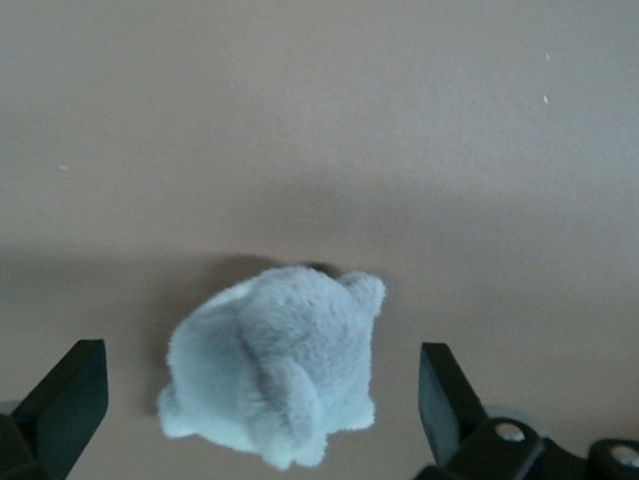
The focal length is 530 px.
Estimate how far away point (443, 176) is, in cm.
29.7
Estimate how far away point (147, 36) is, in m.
0.249
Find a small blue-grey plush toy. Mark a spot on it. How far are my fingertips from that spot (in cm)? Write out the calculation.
Where the fingertips would meet: pixel (263, 372), depth ≈ 16.4 cm
Small blue-grey plush toy: pixel (269, 361), depth ≈ 20.2 cm
Forward = object depth − fingertip depth = 20.2 − 16.4 = 3.8 cm
Right of the fingertips ≈ 0.0 cm
Down from the fingertips ≈ 1.0 cm
Straight-line distance = √(forward² + right² + down²) = √(3.8² + 0.0² + 1.0²) = 3.9 cm
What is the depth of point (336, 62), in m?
0.274
